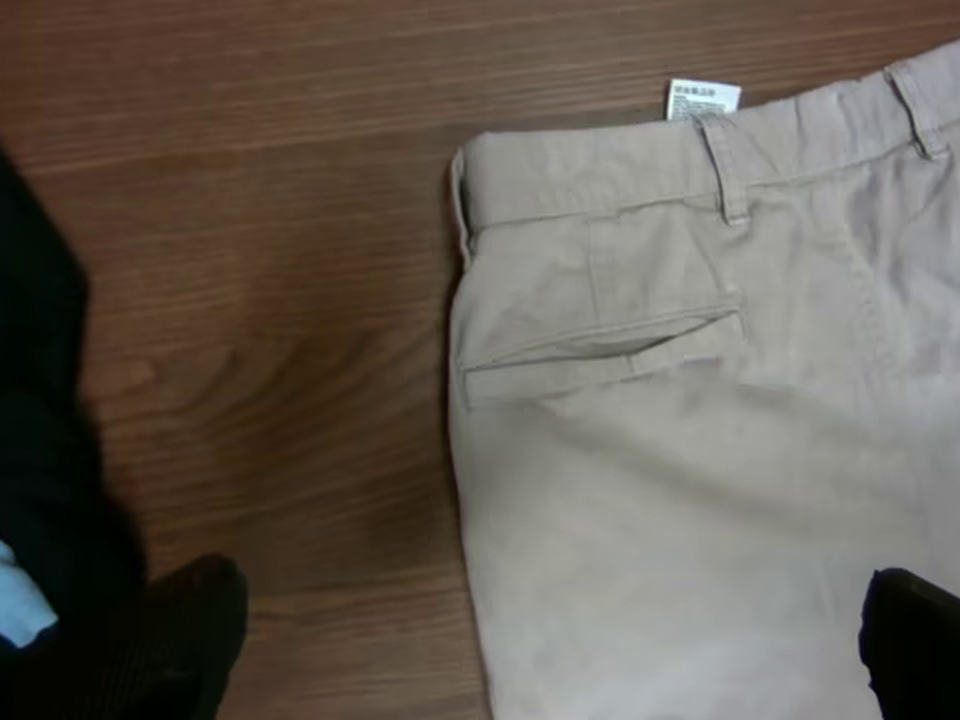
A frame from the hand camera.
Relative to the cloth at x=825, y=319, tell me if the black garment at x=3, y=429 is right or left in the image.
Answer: Left
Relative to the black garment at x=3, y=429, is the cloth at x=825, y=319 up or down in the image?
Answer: Up
